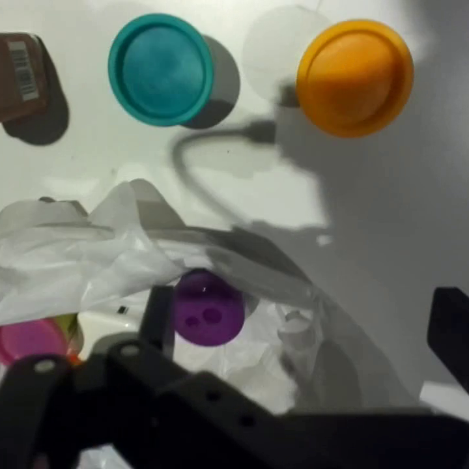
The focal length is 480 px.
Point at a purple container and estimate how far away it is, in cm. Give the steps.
Pixel: (210, 314)
Opposite edges: (209, 272), (209, 346)
Size in the image = 346 - 272 = 74 px
Real size ~ 4.5 cm
Depth = focal length * real size / size in the image = 480 * 4.5 / 74 = 29.2 cm
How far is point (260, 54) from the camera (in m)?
0.265
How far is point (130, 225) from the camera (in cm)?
25.7
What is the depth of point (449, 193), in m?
0.280
